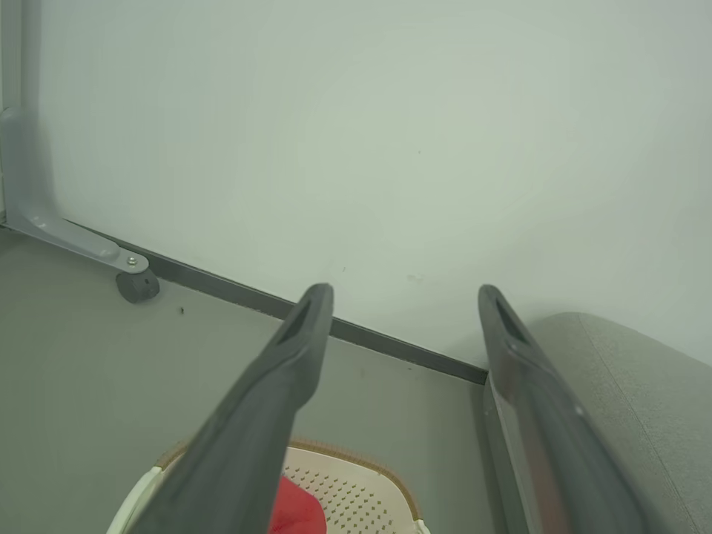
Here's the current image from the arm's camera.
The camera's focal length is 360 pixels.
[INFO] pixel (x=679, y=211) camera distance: 56 centimeters.
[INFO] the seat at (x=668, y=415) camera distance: 43 centimeters.
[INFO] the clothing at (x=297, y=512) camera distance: 44 centimeters.
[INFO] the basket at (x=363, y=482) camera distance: 45 centimeters.
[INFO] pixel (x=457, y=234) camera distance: 62 centimeters.
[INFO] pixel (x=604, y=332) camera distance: 57 centimeters.
